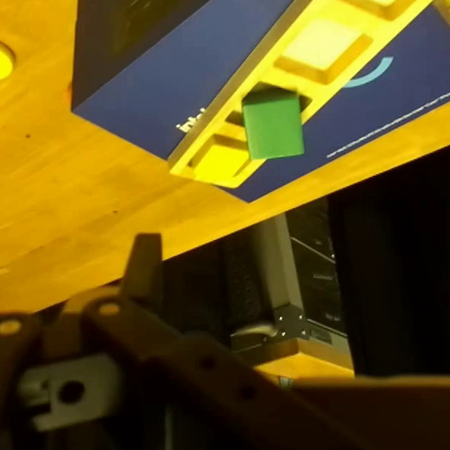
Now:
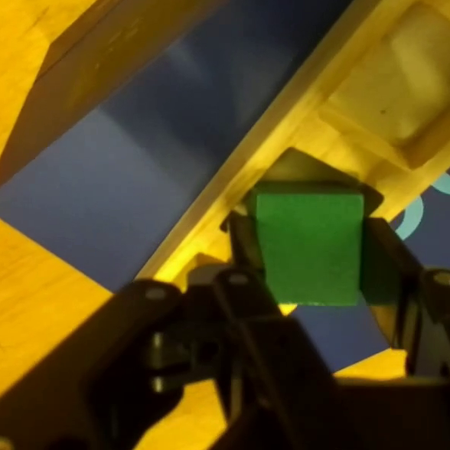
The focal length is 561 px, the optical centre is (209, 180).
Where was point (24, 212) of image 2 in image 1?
[96, 114]
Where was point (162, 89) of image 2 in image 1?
[171, 50]
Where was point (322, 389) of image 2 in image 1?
on the gripper
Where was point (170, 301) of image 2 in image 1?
on the gripper
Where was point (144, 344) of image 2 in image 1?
on the gripper
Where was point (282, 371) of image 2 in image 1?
on the gripper
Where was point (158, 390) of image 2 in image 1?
on the gripper
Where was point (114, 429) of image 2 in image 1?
on the gripper
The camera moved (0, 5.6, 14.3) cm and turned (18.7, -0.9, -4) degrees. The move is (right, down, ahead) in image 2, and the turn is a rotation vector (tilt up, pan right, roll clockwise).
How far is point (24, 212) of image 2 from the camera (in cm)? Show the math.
In image 1: (96, 114)
Lens distortion: small
Without the rotation = (96, 114) rotated by (-18.7, 0.9, 4) degrees = (102, 291)
Parallax in y = 291 - 212 = 79 px
Pixels from centre = 291 - 180 = 111 px
Depth = (focal length * move down - pixels from centre * move ahead) / parallax = (561 * 5.6 - 111 * 14.3) / 79 = (3141.6 - 1587.3) / 79 = 1554.3 / 79 = 19.7 cm
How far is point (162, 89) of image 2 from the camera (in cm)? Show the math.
In image 1: (171, 50)
Lens distortion: small
Without the rotation = (171, 50) rotated by (-18.7, 0.9, 4) degrees = (183, 233)
Parallax in y = 233 - 89 = 144 px
Pixels from centre = 233 - 180 = 53 px
Depth = (focal length * move down - pixels from centre * move ahead) / parallax = (561 * 5.6 - 53 * 14.3) / 144 = (3141.6 - 757.9) / 144 = 2383.7 / 144 = 16.6 cm
